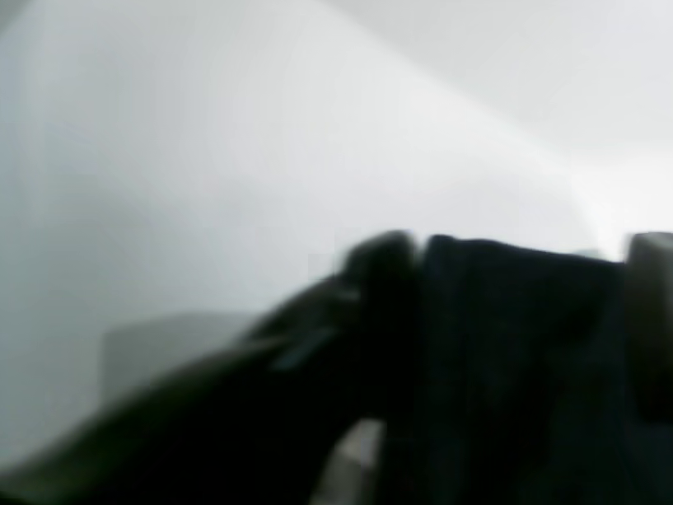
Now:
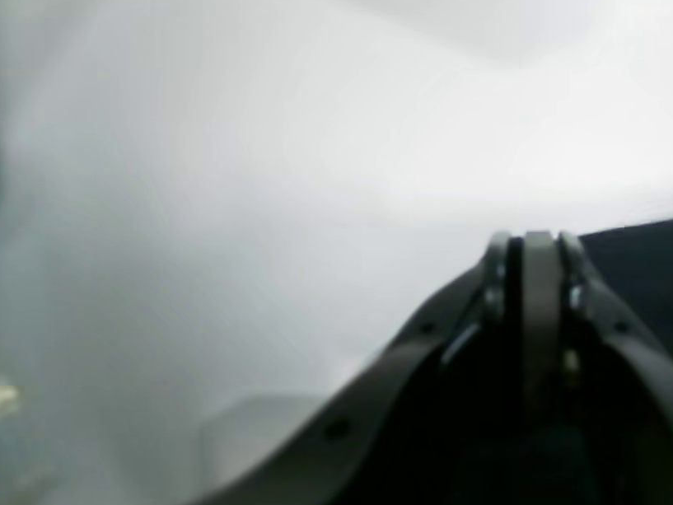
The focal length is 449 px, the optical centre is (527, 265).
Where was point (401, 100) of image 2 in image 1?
[358, 176]
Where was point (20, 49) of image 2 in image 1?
out of view
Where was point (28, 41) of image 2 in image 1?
out of view
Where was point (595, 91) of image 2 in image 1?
[645, 203]
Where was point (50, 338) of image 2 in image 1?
out of view
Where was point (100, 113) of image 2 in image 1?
out of view
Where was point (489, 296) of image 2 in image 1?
on the gripper
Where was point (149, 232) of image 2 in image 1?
out of view
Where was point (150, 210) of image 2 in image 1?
out of view
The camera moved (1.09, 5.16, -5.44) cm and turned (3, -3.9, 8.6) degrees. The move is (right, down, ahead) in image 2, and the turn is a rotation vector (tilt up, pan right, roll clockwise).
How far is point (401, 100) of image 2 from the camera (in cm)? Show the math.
In image 1: (358, 176)
Lens distortion: small
Corrected for the turn = (358, 176) rotated by (-3, 3.9, -8.6) degrees = (384, 225)
Shift in y = 225 − 100 = 125 px
Pixels from centre = 225 − 265 = -40 px
Depth = (focal length × move down − pixels from centre × move ahead) ÷ shift = (449 × 5.16 − (-40) × (-5.44)) ÷ 125 = (2316.84 − 217.6) ÷ 125 = 2099.24 ÷ 125 = 16.8 cm
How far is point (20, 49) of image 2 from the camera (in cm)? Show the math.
In image 1: out of view, so can't triangulate
Depth by eye ≈ 16.6 cm
